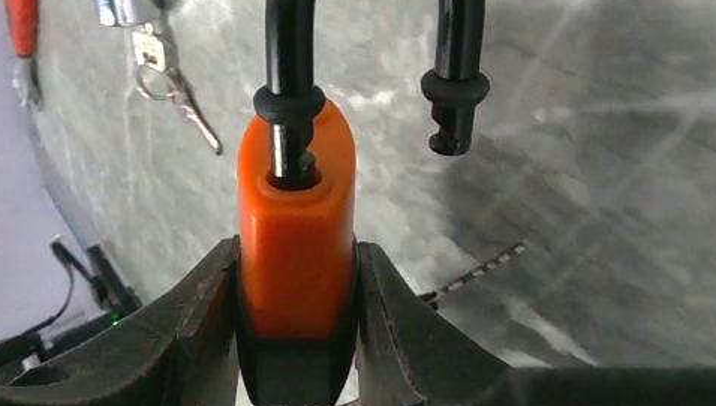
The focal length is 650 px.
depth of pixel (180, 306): 10 centimetres
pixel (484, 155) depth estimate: 13 centimetres
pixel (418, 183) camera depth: 16 centimetres
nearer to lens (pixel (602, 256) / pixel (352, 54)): pixel (602, 256)
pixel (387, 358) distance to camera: 8 centimetres
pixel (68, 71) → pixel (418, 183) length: 36 centimetres
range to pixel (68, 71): 43 centimetres
